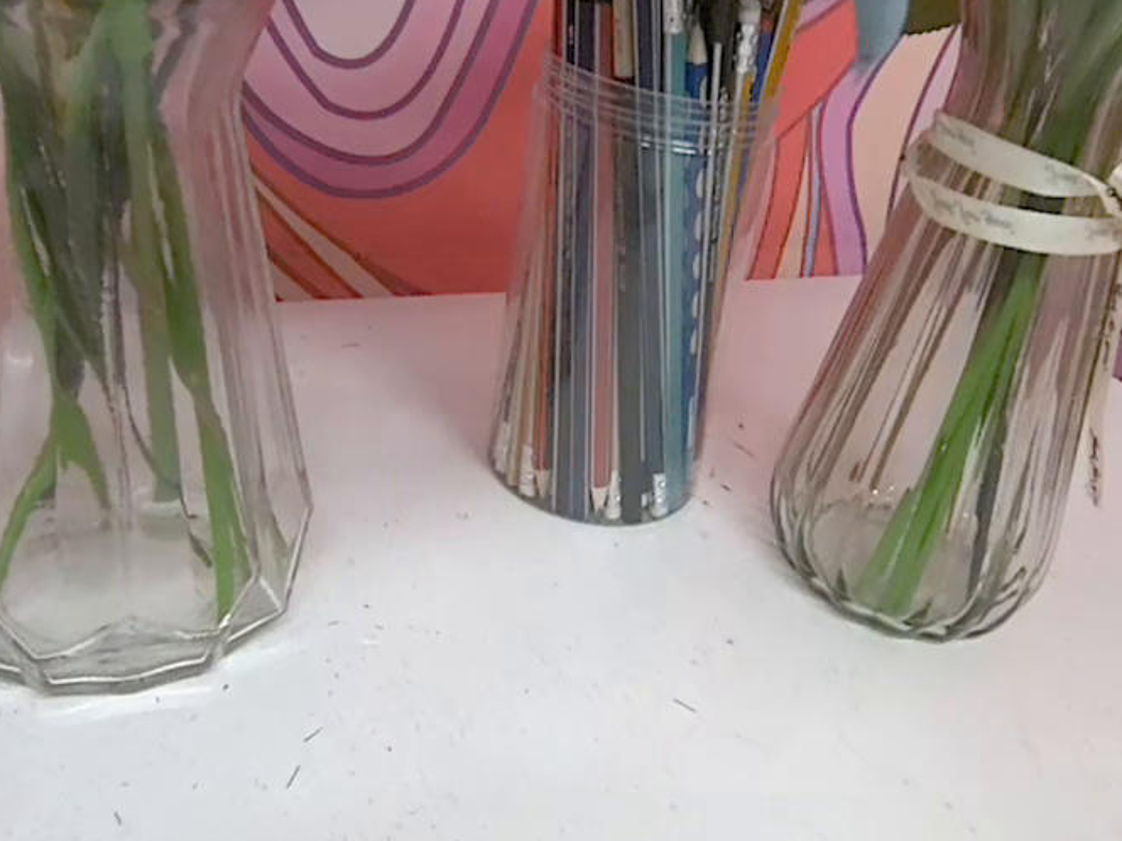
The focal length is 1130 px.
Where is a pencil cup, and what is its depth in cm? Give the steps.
Location: (627, 281)
Edge pixels: (584, 520), (660, 91)
Size in the image = sqrt((660 - 584)**2 + (520 - 91)**2) = 436 px
Real size ~ 14.6 cm
Distance from the camera = focal length * real size / size in the image = 1130 * 14.6 / 436 = 37.8 cm
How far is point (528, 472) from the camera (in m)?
0.426
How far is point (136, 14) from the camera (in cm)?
23.1
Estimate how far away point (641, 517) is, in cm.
43.0
